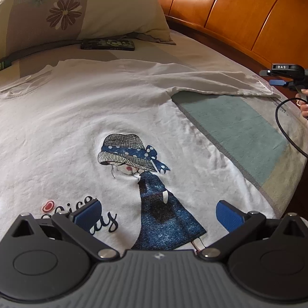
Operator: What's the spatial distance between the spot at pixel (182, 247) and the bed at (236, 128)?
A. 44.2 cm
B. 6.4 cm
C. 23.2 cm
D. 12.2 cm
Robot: C
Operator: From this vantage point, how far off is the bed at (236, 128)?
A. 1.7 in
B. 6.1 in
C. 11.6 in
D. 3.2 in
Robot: C
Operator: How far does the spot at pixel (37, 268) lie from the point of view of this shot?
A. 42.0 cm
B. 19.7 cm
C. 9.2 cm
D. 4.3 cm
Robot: D
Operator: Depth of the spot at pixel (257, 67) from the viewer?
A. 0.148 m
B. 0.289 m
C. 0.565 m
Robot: C
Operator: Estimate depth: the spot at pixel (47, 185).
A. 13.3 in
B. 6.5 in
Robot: B
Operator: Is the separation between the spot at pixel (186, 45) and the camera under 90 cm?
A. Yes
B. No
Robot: A
